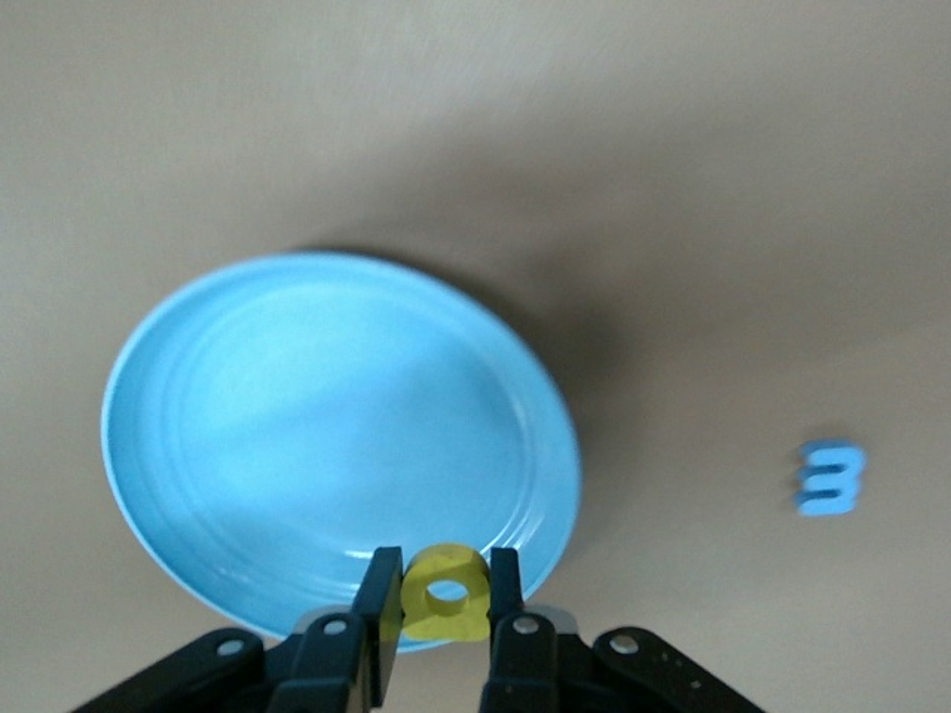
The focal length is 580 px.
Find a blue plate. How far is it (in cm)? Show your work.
Position in the image: (312, 409)
Opposite edges: (108, 475), (559, 397)
Size in pixels = √((559 − 108)² + (475 − 397)²) = 458 px
Real size ≈ 19.0 cm
Depth = focal length × real size / size in pixels = 580 × 19.0 / 458 = 24.1 cm
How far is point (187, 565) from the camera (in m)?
0.265
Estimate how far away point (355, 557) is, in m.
0.280
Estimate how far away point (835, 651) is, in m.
0.310
